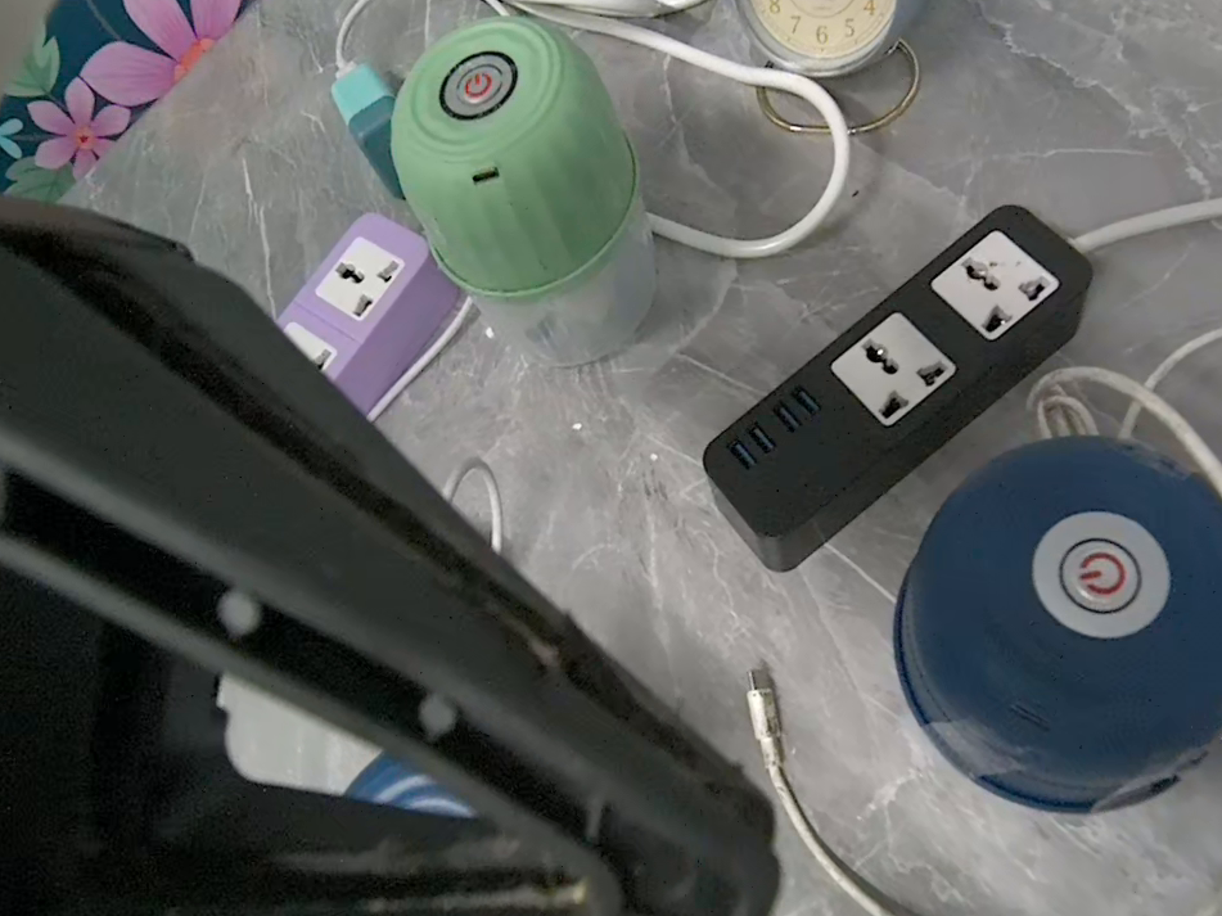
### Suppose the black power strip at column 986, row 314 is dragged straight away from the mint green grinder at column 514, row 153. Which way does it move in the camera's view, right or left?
right

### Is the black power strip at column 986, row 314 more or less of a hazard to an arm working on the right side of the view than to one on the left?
more

